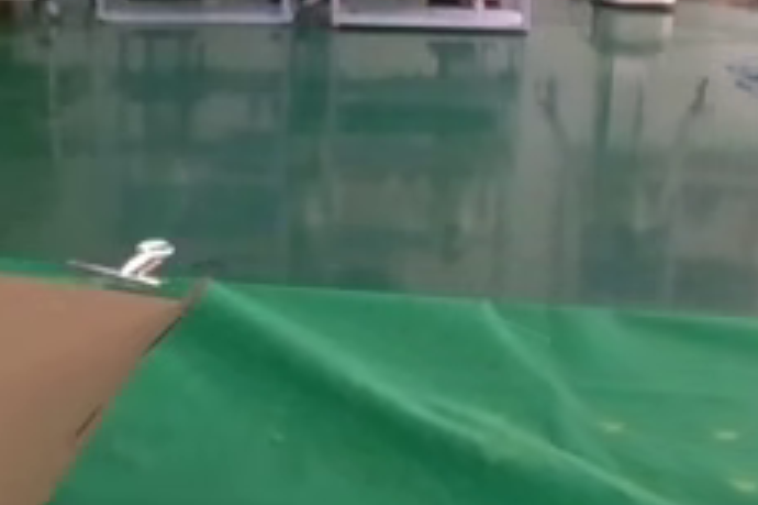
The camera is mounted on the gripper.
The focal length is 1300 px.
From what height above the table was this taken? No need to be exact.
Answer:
29 centimeters
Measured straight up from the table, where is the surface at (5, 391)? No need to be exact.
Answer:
7 centimeters
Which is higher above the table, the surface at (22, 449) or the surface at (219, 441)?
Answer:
the surface at (22, 449)
